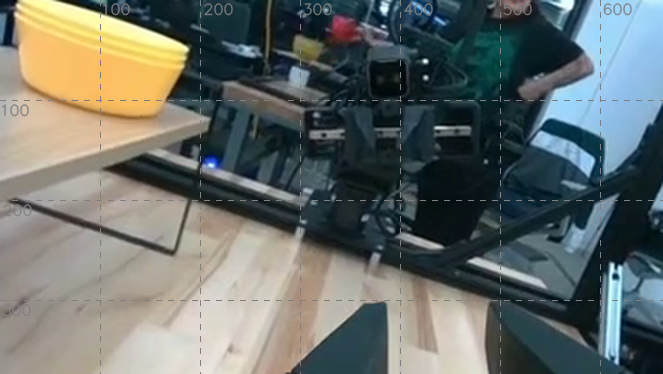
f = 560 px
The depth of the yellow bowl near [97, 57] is 41.4 cm.
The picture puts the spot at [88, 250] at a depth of 54.2 cm.
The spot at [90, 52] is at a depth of 41.1 cm.
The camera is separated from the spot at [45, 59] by 41.6 cm.
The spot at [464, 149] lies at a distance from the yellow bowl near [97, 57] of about 36.6 cm.
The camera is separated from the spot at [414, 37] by 64.1 cm.
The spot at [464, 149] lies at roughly 60.7 cm from the camera.
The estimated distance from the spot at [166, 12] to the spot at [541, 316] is 418.6 cm.
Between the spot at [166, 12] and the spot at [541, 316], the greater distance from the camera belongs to the spot at [166, 12].
